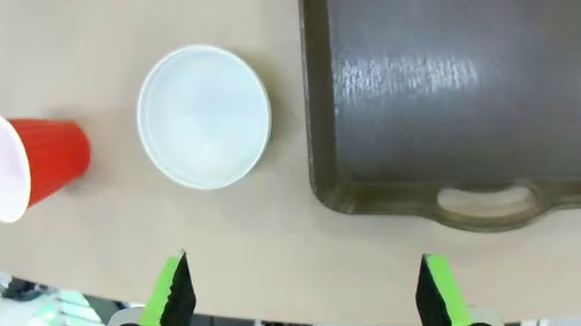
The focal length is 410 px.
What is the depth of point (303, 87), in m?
0.338
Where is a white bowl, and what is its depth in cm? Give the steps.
Position in the image: (204, 111)
Edge pixels: (203, 46), (203, 188)
Apparent size = 188 - 46 = 142 px
Real size ≈ 11.4 cm
Distance = focal length * real size / apparent size = 410 * 11.4 / 142 = 32.9 cm
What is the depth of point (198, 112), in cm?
36.3
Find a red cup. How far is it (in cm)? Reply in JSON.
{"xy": [22, 159], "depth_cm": 29.1}
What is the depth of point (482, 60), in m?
0.302
